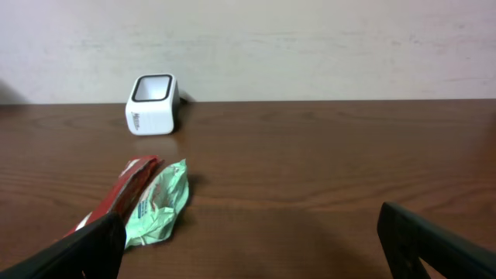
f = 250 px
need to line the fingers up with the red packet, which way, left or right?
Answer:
Looks like left.
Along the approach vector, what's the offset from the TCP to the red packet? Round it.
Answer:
Roughly 20 cm ahead of the tips.
